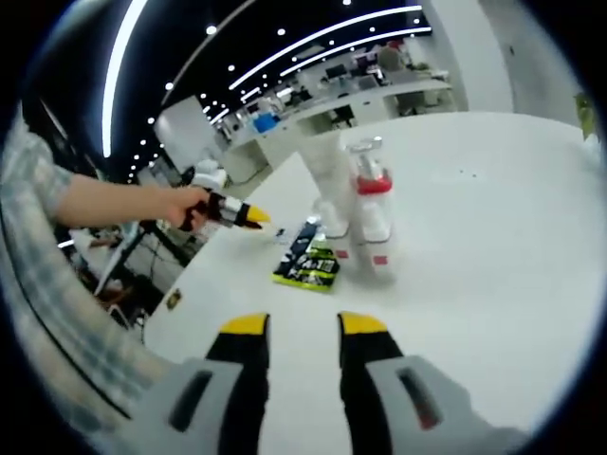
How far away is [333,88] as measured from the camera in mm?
4355

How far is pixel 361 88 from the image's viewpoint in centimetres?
305.7

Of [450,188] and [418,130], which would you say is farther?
[418,130]

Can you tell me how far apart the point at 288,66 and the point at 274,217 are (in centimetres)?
559.9

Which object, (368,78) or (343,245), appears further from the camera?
(368,78)

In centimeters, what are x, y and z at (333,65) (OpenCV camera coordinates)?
(76.7, -418.3, 391.2)

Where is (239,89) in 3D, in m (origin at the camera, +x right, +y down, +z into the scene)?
(-1.725, -3.642, 4.199)

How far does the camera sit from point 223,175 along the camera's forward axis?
1.285ft

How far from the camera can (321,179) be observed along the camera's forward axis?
0.722ft

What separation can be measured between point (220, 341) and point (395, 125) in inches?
34.56

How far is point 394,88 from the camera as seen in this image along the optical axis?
189.7 centimetres

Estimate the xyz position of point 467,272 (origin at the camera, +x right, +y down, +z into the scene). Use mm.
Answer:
(204, 59, 182)

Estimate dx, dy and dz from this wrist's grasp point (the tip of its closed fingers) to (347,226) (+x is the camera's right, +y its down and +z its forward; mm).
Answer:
(38, -55, 92)

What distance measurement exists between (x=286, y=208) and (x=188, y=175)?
14.010 feet

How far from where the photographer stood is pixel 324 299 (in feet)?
0.85

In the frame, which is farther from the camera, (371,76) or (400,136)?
(371,76)

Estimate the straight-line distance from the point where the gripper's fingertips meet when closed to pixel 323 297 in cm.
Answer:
14.3

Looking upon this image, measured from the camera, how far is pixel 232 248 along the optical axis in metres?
0.48

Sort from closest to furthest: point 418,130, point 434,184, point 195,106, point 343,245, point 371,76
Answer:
point 343,245, point 434,184, point 418,130, point 371,76, point 195,106

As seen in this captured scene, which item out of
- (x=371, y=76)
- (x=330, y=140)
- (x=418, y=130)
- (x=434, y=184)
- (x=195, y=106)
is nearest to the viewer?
(x=330, y=140)

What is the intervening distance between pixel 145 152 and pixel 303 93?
14.358 feet

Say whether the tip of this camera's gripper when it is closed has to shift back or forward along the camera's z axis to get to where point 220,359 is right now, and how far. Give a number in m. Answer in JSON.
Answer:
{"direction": "back", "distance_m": 0.068}

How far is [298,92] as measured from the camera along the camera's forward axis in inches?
180.08

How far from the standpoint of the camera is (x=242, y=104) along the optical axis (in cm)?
443.2

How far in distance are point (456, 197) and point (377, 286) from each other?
0.22 meters

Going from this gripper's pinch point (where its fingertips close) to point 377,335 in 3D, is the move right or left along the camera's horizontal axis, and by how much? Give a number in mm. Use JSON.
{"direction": "right", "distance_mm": 23}

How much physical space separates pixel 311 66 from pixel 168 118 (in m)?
3.81
